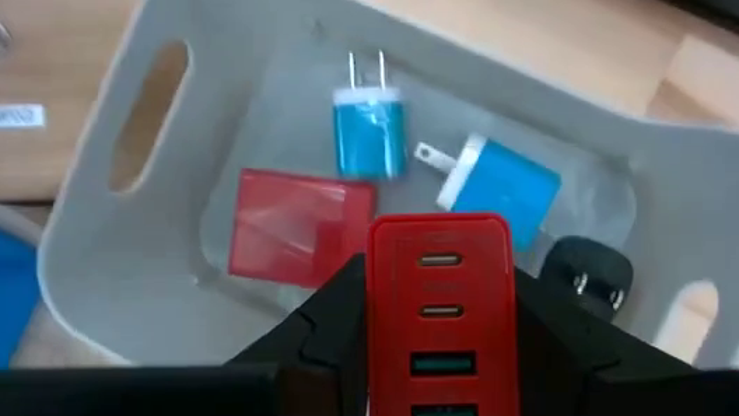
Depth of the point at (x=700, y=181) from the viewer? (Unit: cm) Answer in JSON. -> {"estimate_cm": 13.3}
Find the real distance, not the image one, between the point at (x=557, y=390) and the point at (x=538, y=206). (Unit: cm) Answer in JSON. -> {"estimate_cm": 10.6}
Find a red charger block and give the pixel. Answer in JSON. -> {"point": [441, 311]}
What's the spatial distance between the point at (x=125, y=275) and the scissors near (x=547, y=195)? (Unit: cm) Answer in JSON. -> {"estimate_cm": null}
